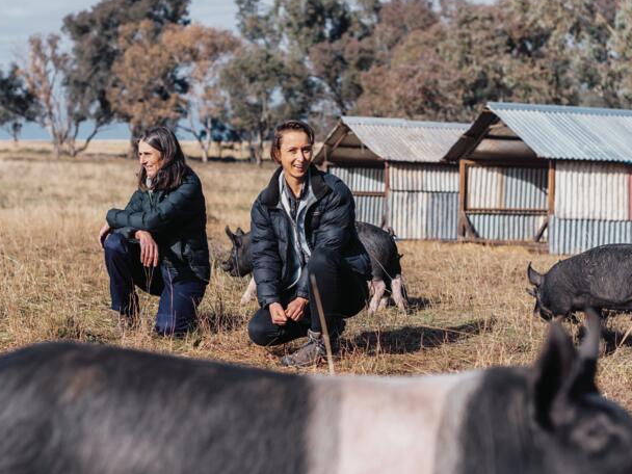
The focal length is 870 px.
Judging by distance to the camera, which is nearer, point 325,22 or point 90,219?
point 90,219

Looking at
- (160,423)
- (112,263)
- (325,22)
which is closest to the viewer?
(160,423)

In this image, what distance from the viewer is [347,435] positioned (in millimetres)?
2015

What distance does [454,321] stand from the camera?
25.8ft

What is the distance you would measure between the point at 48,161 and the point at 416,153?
29630 millimetres

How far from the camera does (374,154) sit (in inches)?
877

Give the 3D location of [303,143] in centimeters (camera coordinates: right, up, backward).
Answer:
(-8, 60, -560)

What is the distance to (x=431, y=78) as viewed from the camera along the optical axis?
125ft

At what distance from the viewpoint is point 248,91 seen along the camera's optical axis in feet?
177

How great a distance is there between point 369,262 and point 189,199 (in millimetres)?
1395

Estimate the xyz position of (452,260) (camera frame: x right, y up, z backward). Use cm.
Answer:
(204, -35, -1296)

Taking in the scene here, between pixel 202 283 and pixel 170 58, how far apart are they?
5665cm

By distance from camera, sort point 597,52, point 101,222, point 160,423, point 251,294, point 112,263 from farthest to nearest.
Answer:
point 597,52
point 101,222
point 251,294
point 112,263
point 160,423

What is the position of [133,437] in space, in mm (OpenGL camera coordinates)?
(-424, -466, -2027)

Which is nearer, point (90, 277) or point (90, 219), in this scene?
point (90, 277)

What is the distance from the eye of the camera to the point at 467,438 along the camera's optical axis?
197 cm

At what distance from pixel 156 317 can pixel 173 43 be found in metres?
56.0

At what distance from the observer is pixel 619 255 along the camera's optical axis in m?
6.60

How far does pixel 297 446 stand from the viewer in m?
2.01

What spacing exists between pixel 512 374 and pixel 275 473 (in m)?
0.61

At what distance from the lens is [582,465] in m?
1.98

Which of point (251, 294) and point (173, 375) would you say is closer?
point (173, 375)

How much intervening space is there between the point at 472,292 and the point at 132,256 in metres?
4.04
